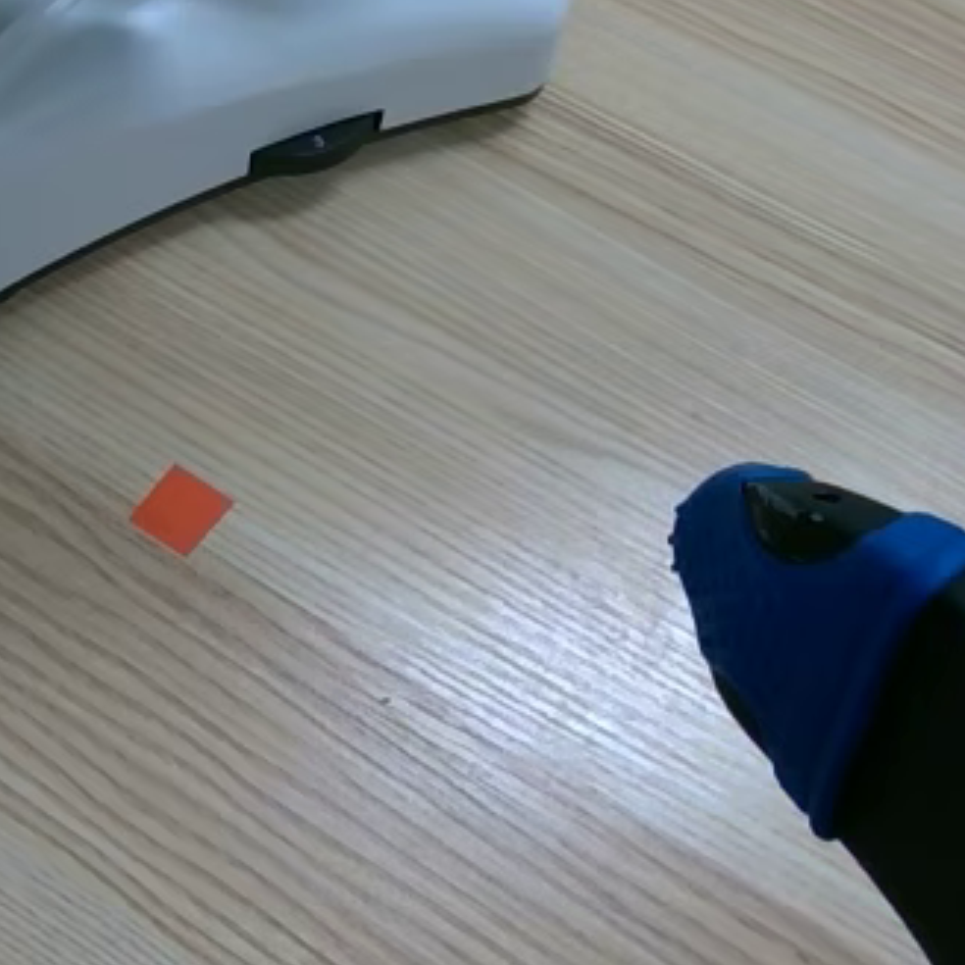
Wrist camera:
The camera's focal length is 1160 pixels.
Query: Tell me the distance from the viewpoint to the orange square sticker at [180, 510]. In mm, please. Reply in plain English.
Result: Its depth is about 296 mm.
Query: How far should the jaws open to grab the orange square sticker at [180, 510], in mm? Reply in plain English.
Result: The orange square sticker at [180, 510]: about 19 mm.
